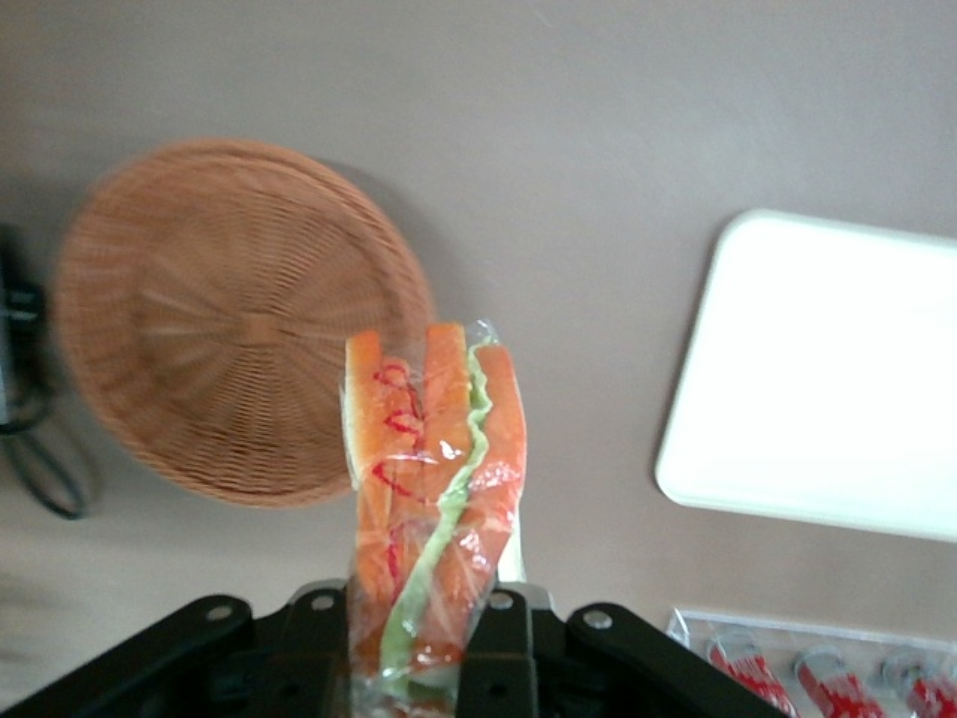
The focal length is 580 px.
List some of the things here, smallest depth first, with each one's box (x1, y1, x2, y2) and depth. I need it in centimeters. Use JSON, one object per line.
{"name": "round wicker basket", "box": [55, 141, 434, 506], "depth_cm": 47.7}
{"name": "white rectangular tray", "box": [656, 211, 957, 541], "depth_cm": 51.2}
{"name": "red soda can", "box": [796, 646, 887, 718], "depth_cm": 58.1}
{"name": "red soda can", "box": [706, 628, 800, 718], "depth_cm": 58.4}
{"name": "clear plastic container", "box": [667, 609, 957, 718], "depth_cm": 60.3}

